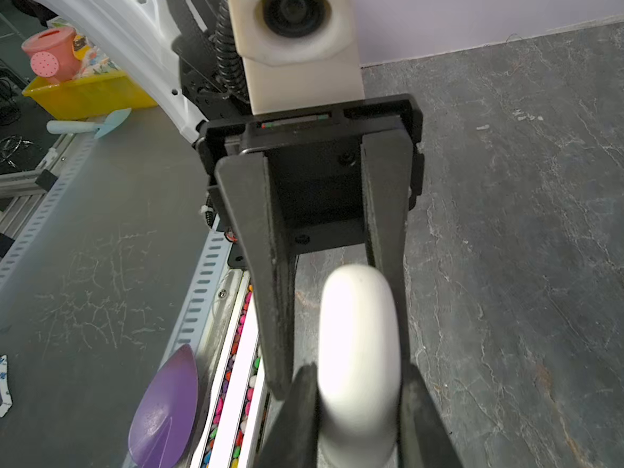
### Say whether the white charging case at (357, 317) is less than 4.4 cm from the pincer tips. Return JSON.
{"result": true}

